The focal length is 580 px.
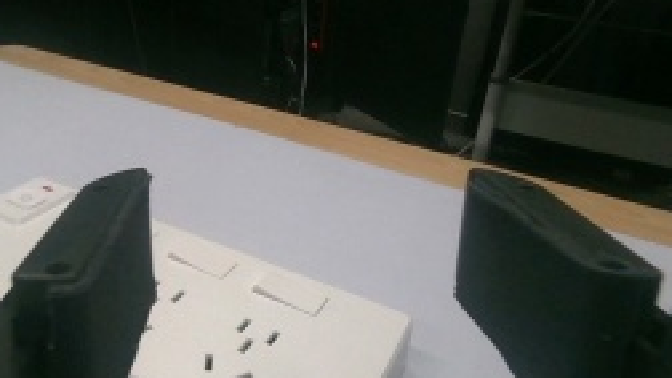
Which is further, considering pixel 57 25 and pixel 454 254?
pixel 57 25

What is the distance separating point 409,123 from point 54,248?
2.077 m

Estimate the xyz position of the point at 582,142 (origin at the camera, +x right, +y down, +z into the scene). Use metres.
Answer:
(0.651, -0.128, 1.672)

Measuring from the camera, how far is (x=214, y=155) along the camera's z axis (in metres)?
0.407

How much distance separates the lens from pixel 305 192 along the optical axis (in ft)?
1.223

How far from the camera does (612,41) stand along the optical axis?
1.830m

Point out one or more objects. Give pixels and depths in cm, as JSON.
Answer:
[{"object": "strip", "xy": [214, 320], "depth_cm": 22.1}]

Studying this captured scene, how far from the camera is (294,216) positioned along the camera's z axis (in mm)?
347

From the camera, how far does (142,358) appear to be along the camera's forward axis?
0.199 m

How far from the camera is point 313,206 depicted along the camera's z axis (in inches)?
14.18

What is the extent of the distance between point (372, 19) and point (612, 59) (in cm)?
76.1

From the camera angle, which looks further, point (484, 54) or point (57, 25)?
point (484, 54)

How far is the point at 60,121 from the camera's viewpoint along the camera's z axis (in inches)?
16.90

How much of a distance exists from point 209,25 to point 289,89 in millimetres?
451

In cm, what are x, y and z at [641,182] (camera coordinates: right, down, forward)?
(91.0, -2.3, 191.2)

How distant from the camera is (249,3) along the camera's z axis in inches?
64.88

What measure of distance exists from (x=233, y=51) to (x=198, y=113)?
126.0 cm

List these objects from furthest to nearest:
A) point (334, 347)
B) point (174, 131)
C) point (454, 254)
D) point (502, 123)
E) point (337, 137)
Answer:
point (502, 123)
point (337, 137)
point (174, 131)
point (454, 254)
point (334, 347)
